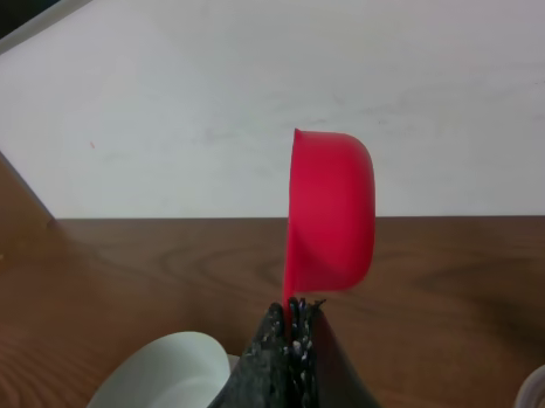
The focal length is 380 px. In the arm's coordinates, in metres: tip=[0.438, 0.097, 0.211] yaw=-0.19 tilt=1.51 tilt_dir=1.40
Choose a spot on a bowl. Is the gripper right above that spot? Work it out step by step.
Bowl: pixel (167, 374)
Where the gripper would land: below the picture
Offset right in the picture ≈ -0.159 m
Offset up in the picture ≈ 0.145 m
Picture right, in the arm's axes = (cos(yaw), sin(yaw)) = (cos(-0.19), sin(-0.19)) = (0.982, -0.189)
Picture up, in the arm's axes = (-sin(yaw), cos(yaw)) = (0.189, 0.982)
Move = offset right × picture right + offset up × picture up = -0.159 × (0.982, -0.189) + 0.145 × (0.189, 0.982) = (-0.129, 0.172) m
Goal = tip + move = (0.438, 0.097) + (-0.129, 0.172) = (0.309, 0.269) m
Distance to move = √((-0.129)² + 0.172²) = 0.215 m
Lined up (within 0.02 m)? 0.215 ≥ 0.02, so no
